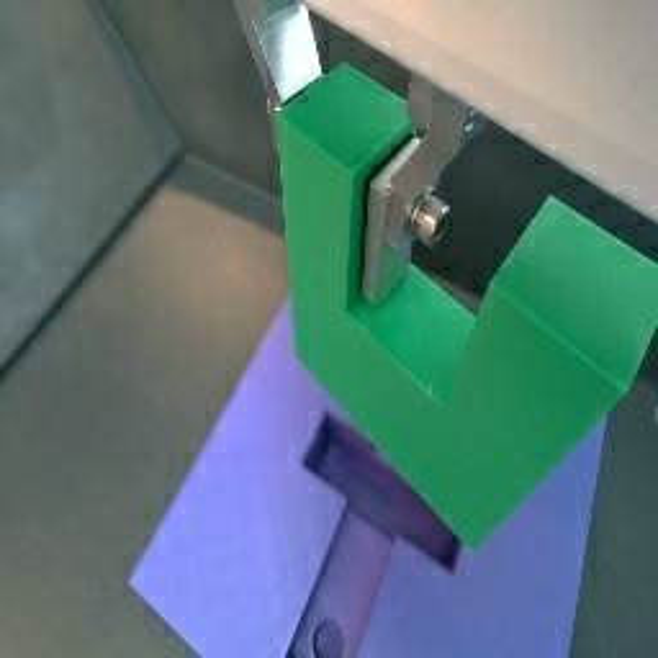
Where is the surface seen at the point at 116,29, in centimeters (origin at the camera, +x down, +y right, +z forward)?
(-24.9, -22.7, 44.0)

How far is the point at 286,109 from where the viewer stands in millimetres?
125

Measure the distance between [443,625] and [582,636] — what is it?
113 mm

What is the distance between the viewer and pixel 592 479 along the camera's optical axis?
0.247 metres

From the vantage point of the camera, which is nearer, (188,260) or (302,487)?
(302,487)

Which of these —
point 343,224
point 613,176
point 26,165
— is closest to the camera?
point 613,176

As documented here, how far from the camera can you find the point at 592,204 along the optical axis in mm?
288

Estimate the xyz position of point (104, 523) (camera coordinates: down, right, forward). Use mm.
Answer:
(112, -168, 306)

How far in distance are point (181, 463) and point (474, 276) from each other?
0.922 ft

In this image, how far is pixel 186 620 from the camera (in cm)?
22.7

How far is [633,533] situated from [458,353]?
0.808 feet

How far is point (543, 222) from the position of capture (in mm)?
103

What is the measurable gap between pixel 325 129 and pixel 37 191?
15.54 inches

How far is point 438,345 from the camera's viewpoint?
0.142 meters

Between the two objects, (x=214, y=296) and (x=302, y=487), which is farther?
(x=214, y=296)

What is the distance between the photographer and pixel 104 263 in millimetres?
416

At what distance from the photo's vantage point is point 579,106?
61 millimetres

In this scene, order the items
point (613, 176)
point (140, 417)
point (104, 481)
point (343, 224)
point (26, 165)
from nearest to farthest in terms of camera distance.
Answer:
1. point (613, 176)
2. point (343, 224)
3. point (104, 481)
4. point (140, 417)
5. point (26, 165)

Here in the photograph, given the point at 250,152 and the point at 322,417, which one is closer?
the point at 322,417

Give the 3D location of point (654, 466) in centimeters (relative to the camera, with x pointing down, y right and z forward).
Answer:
(7.8, 25.1, 30.0)

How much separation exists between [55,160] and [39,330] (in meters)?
0.130

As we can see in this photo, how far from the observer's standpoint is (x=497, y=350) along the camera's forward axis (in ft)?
0.341

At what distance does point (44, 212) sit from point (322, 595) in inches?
14.80
